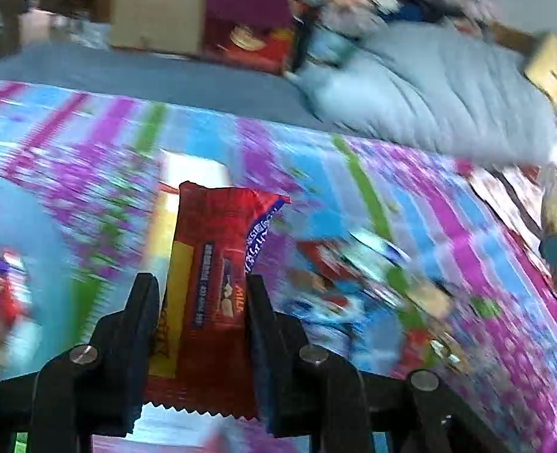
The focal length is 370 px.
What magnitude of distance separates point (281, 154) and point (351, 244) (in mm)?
286

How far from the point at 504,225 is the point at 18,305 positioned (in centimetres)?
100.7

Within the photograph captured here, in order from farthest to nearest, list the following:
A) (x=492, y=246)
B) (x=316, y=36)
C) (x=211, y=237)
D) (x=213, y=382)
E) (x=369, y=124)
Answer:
(x=316, y=36) > (x=369, y=124) > (x=492, y=246) > (x=211, y=237) > (x=213, y=382)

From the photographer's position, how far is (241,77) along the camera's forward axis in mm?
1209

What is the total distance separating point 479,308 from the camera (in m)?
0.559

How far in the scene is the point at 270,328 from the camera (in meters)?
0.095

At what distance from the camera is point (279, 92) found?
1172 millimetres

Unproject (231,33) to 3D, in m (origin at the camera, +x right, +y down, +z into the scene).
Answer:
(-0.192, -0.906, 1.563)

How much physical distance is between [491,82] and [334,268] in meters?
0.900

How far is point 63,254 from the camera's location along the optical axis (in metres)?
0.394

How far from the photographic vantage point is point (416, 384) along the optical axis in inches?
2.92

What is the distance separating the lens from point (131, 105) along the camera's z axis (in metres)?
0.787

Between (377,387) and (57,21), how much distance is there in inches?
178.27

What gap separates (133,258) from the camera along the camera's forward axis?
1.428 ft

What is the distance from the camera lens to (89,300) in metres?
0.359

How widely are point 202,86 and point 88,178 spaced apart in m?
0.607

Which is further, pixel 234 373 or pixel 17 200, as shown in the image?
pixel 17 200

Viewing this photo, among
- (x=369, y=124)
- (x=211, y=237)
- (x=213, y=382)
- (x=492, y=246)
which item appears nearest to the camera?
(x=213, y=382)

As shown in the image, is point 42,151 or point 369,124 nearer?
point 42,151

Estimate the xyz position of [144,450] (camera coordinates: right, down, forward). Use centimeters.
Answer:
(-9.5, 18.0, 23.9)

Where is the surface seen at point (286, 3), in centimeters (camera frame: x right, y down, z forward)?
(8.0, -101.3, 148.2)

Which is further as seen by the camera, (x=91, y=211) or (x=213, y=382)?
(x=91, y=211)

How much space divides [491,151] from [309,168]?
0.637 metres
